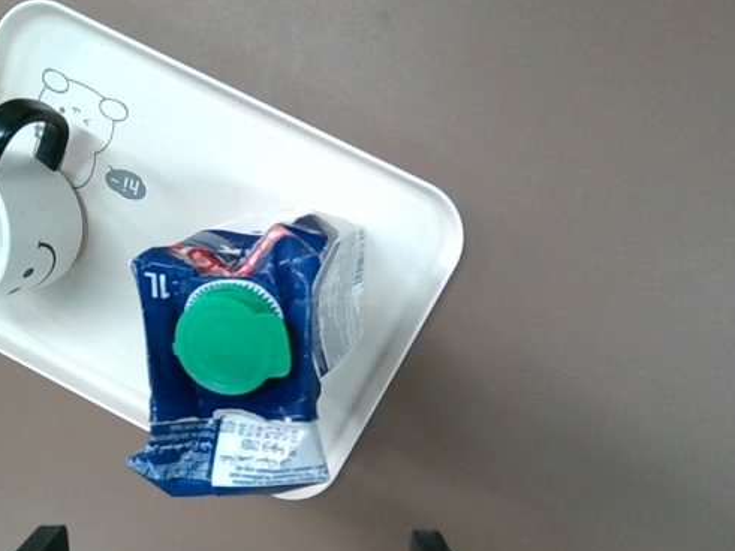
Input: To spot the tray seen at (175, 154) near the end of an edge-to-edge sweep of the photo, should the sweep begin at the left or right edge?
Output: Right.
Input: Which direction, left or right, would the black handle travel in this view if relocated to the gripper's other side?
Output: Right.
Input: After giving the photo a quarter turn to the left, is the gripper above or below the black handle?
Output: Above.
